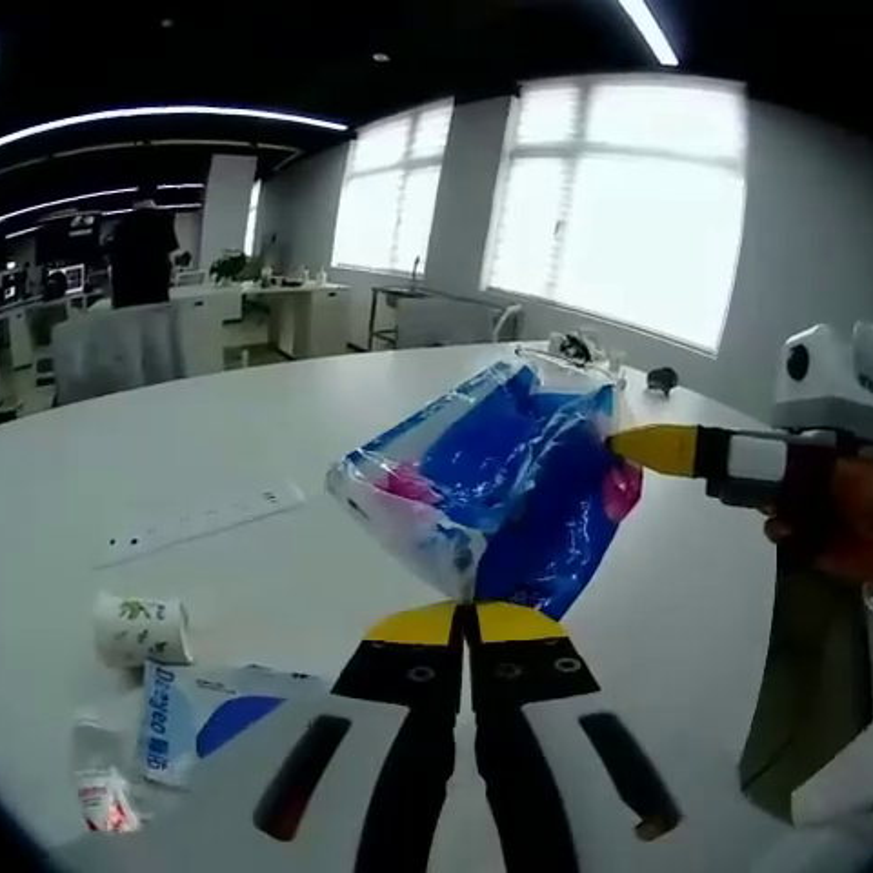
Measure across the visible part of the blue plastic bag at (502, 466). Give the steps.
Physical size ≈ 10.2 cm
Edge pixels: (431, 404), (603, 556)
Apparent size = √((603 - 431)² + (556 - 404)²) = 230 px
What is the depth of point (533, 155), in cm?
220.1
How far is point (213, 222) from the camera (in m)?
3.914
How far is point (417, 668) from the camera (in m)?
0.075
